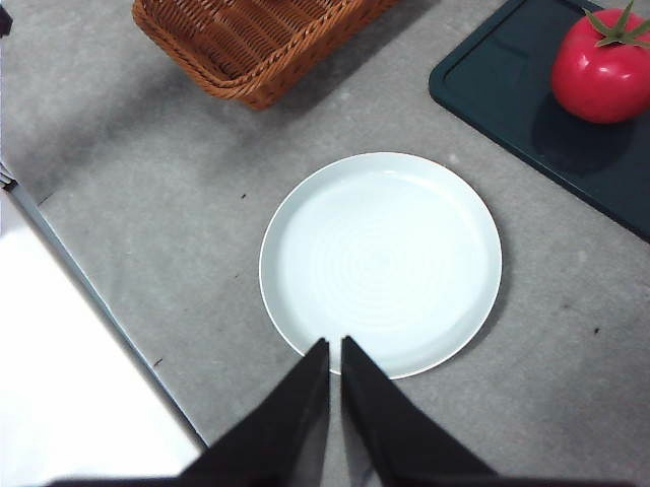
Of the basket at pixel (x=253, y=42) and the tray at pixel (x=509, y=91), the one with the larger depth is the basket.
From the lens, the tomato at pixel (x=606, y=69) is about 321 mm away.
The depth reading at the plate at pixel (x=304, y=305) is 362 mm.
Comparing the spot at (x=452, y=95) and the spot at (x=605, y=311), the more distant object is the spot at (x=452, y=95).
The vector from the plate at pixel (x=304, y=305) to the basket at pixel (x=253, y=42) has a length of 292 mm.
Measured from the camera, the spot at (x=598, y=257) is 336 mm away.
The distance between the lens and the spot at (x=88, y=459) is 354 mm.
